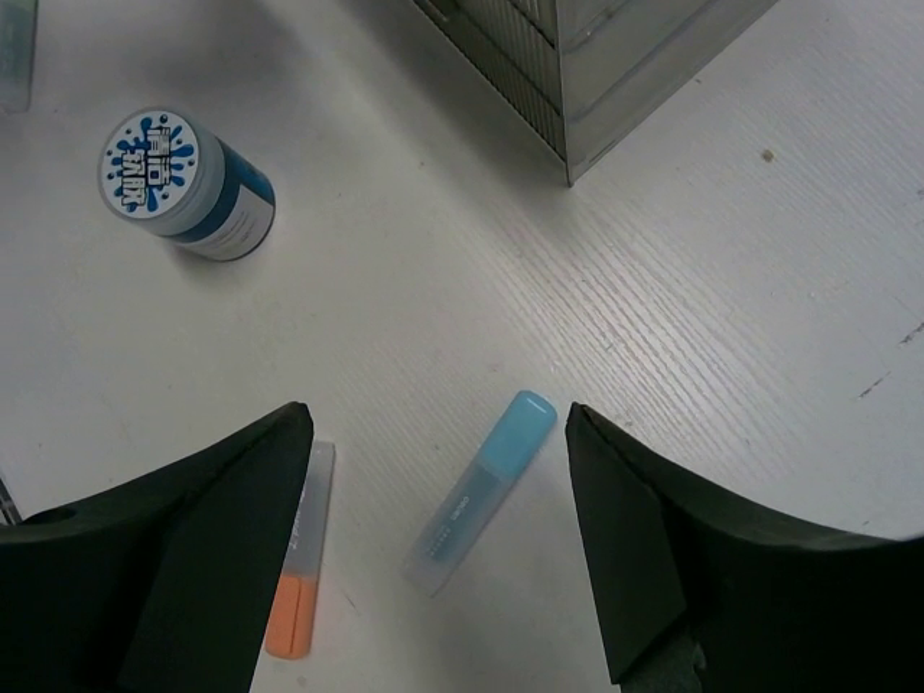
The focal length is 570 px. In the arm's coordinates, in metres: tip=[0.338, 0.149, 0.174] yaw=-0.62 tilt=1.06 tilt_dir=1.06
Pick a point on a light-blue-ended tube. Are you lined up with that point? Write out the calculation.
Light-blue-ended tube: pixel (517, 436)
Where the gripper would land, going straight down: (506, 433)
Error right in the picture ≈ 0.006 m
Error up in the picture ≈ -0.002 m
Picture right, in the arm's axes = (cos(yaw), sin(yaw)) = (cos(-0.62), sin(-0.62)) = (0.814, -0.581)
Picture up, in the arm's axes = (-sin(yaw), cos(yaw)) = (0.581, 0.814)
Move = error right × picture right + error up × picture up = 0.006 × (0.814, -0.581) + (-0.002) × (0.581, 0.814) = (0.004, -0.005) m
Target = tip + move = (0.338, 0.149) + (0.004, -0.005) = (0.342, 0.144) m
Length of the move = √(0.004² + (-0.005)²) = 0.006 m
Lined up (within 0.02 m)? 0.006 < 0.02, so yes
